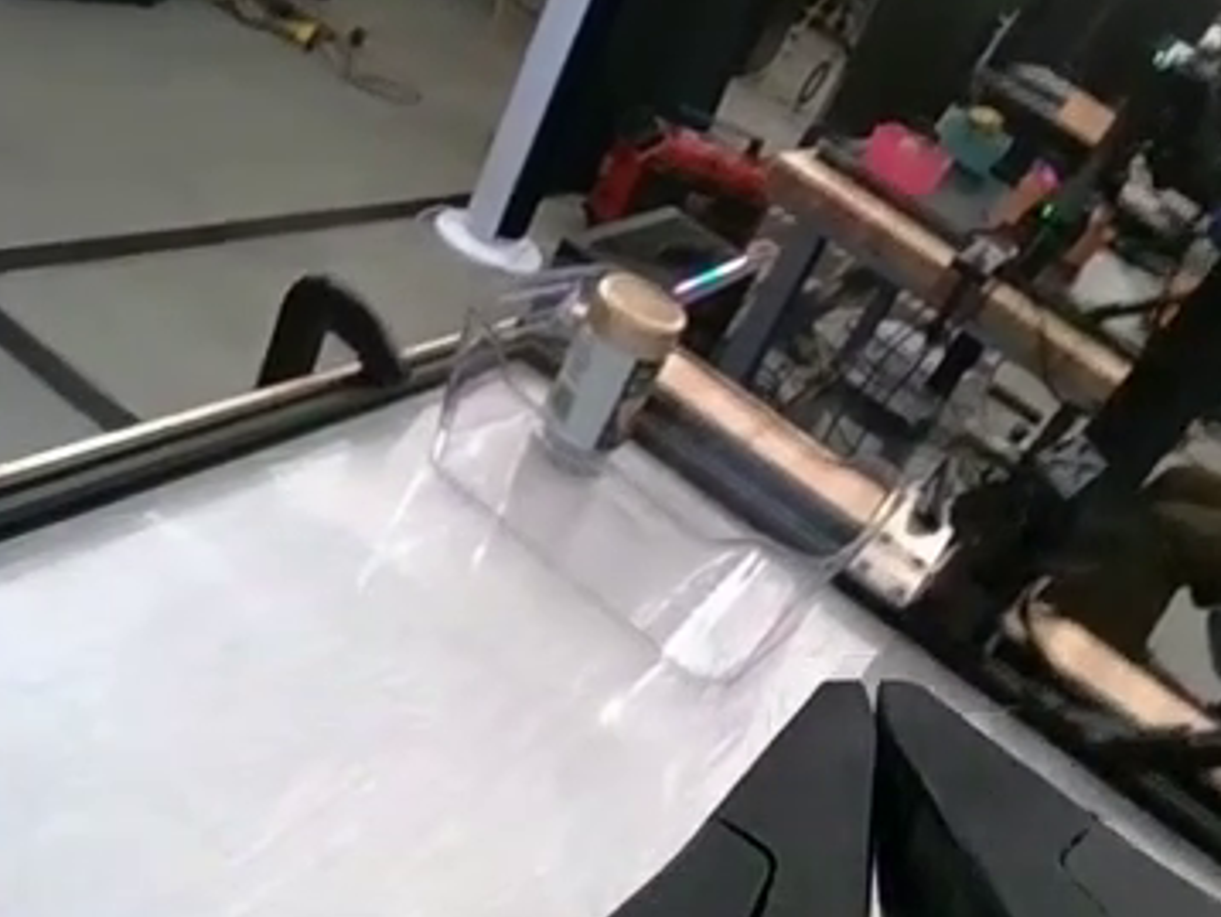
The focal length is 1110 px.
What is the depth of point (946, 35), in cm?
349.0
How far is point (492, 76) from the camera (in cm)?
421.4
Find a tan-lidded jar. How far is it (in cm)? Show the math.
Location: (629, 318)
Edge pixels: (559, 450), (649, 281)
Size in the image = sqrt((649 - 559)^2 + (450 - 281)^2) = 191 px
Real size ≈ 12.5 cm
Distance = focal length * real size / size in the image = 1110 * 12.5 / 191 = 72.6 cm
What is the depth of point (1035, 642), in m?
0.814
